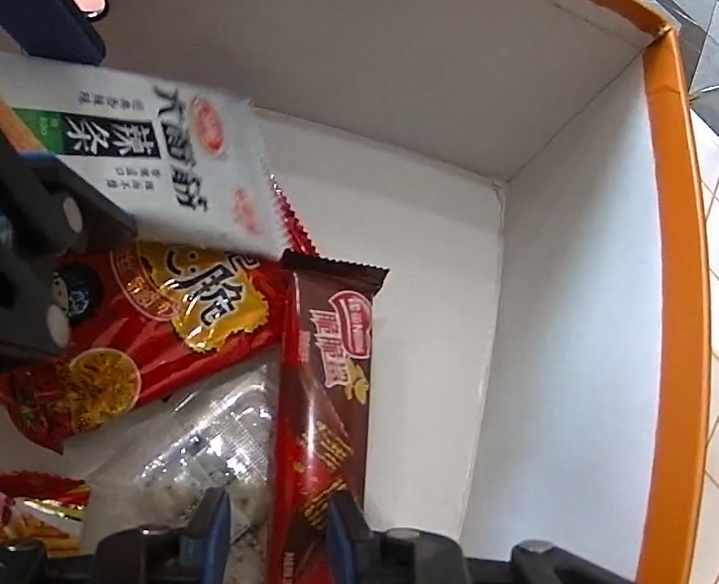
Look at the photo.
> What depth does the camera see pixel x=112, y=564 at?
About 7.7 centimetres.
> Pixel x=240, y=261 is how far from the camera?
About 18.7 centimetres.
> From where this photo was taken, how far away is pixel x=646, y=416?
About 13.0 centimetres.
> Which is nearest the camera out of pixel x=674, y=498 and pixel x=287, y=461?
Pixel x=674, y=498.
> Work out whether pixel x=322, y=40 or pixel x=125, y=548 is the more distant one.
Pixel x=322, y=40.
